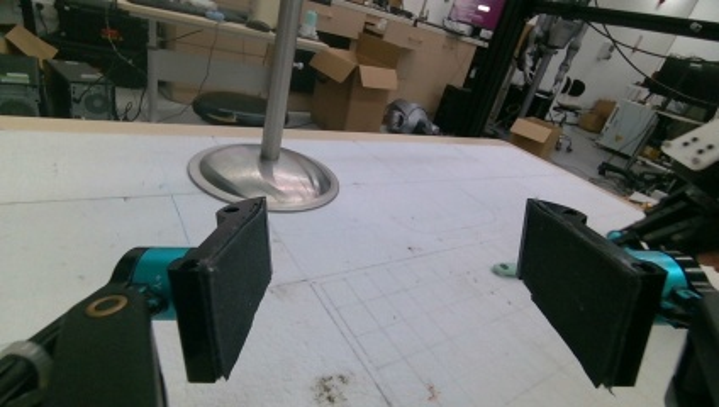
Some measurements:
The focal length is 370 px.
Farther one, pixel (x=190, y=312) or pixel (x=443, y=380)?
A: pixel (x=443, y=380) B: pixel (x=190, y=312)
A
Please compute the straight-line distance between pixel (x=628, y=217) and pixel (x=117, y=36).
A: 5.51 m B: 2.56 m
B
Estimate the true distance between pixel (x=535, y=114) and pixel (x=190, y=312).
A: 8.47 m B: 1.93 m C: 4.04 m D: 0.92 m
C
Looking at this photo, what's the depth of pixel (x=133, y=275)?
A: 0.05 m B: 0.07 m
B
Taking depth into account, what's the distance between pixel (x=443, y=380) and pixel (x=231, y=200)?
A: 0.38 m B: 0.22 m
B
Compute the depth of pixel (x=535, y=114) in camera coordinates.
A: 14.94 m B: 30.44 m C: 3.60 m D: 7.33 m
C
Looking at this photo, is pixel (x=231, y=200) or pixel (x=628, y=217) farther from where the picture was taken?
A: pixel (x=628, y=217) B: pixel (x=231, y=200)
A
